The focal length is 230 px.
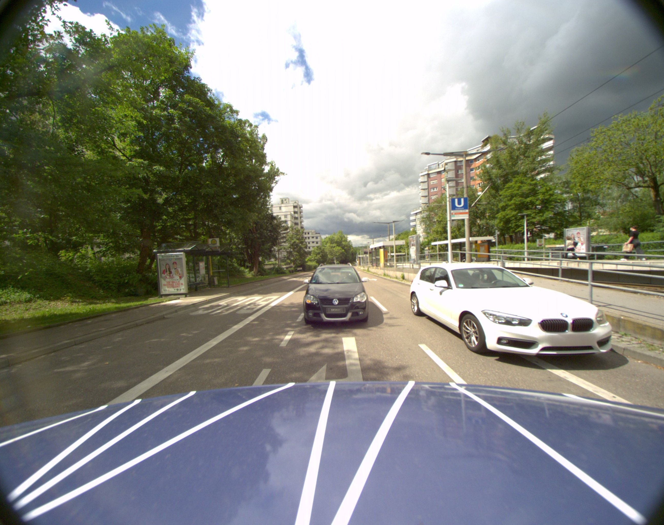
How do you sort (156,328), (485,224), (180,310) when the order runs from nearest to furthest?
(156,328) < (180,310) < (485,224)

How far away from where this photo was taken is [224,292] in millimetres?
13775

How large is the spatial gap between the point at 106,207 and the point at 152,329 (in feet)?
14.5

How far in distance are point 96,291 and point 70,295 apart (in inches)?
54.5

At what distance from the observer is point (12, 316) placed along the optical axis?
8522 millimetres

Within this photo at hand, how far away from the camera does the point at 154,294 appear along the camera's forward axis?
14012 millimetres

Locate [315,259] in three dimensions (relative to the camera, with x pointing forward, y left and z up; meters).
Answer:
(72.23, 5.53, 1.62)

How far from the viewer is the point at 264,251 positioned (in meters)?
30.1

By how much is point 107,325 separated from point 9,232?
45.6 feet

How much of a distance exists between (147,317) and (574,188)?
125 ft

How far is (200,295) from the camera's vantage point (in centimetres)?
1296

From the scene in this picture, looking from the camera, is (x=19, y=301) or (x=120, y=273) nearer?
(x=19, y=301)

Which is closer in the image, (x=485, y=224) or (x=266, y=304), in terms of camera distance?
(x=266, y=304)

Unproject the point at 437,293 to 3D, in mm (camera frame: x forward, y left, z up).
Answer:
(4649, -2081, -574)

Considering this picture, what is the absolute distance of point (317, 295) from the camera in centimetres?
573

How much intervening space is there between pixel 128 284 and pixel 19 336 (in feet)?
33.0

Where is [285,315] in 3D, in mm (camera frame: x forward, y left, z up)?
(7628, 1560, -1656)

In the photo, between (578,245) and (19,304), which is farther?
(578,245)

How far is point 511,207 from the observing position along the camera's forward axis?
4048cm

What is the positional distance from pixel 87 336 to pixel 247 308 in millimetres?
4451

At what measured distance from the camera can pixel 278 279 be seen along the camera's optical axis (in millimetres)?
25192

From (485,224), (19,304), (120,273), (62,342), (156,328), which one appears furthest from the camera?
(485,224)

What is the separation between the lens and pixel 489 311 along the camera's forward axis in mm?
3521
